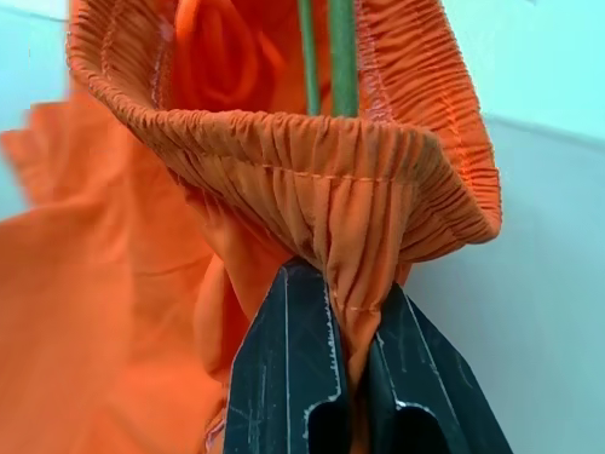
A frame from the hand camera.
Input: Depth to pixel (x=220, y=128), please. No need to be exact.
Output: Somewhere near 0.07 m.
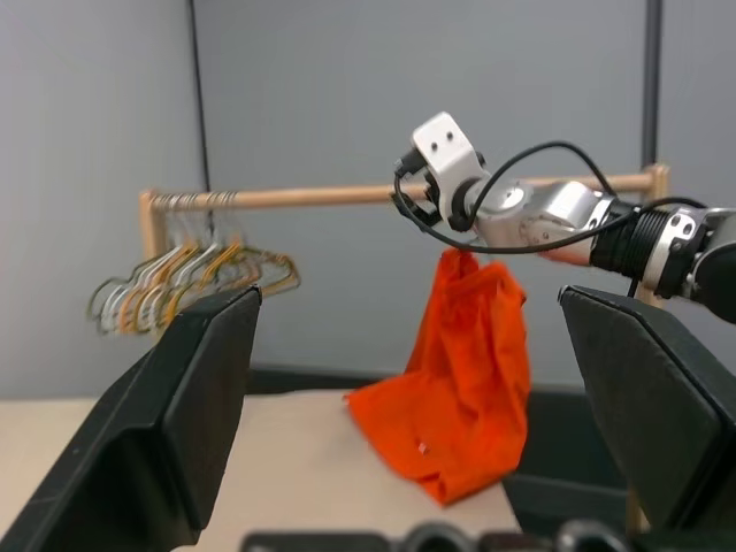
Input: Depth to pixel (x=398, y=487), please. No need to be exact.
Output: Somewhere near 0.47 m.
